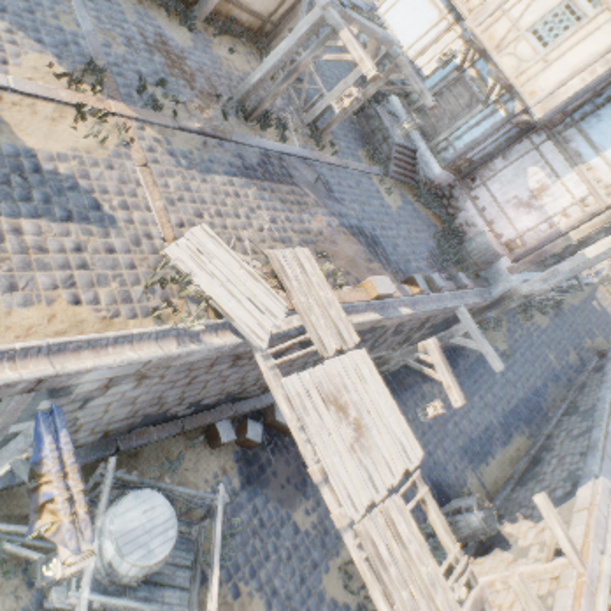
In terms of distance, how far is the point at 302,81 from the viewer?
15.8 m

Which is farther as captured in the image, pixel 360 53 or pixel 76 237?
pixel 360 53

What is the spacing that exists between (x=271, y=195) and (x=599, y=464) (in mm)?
11803

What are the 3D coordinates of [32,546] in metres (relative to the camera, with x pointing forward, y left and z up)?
(8.30, 3.92, -3.35)

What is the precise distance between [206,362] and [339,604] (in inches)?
242

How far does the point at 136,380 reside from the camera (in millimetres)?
8043

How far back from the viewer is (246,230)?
9973 mm

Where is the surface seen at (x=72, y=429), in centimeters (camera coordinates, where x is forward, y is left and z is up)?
(823, 339, -173)

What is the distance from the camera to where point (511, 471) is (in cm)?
1935

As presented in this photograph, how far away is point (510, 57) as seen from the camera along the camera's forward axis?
52.5 feet

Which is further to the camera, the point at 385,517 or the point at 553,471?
the point at 553,471

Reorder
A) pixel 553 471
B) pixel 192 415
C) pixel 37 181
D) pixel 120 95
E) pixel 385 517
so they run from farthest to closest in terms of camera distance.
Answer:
pixel 553 471 → pixel 192 415 → pixel 120 95 → pixel 385 517 → pixel 37 181

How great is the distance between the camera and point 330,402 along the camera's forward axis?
8.90 meters

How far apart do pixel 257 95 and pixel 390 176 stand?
528 centimetres

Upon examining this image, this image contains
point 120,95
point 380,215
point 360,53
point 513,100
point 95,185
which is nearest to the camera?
point 95,185

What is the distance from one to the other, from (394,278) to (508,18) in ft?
29.7

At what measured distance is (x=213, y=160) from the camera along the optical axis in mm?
10289

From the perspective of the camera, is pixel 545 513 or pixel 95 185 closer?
pixel 95 185

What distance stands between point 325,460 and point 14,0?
872cm

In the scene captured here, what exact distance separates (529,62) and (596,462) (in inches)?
437

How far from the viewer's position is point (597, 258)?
60.9 feet

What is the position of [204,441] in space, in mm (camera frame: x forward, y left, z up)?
(11413, 2029, -2563)

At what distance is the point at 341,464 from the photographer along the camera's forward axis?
845 cm
